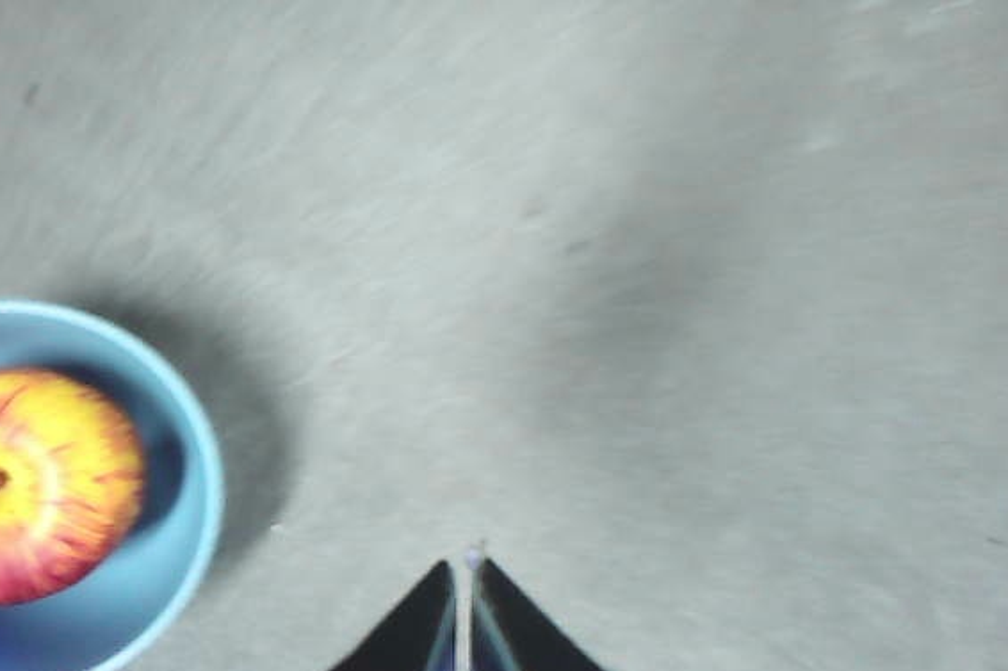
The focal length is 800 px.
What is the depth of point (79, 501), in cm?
23.8
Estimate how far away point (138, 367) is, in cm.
26.5
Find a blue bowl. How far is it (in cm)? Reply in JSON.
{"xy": [54, 645], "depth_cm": 26.3}
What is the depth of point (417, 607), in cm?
10.9
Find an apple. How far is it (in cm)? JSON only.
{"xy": [15, 463], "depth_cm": 23.4}
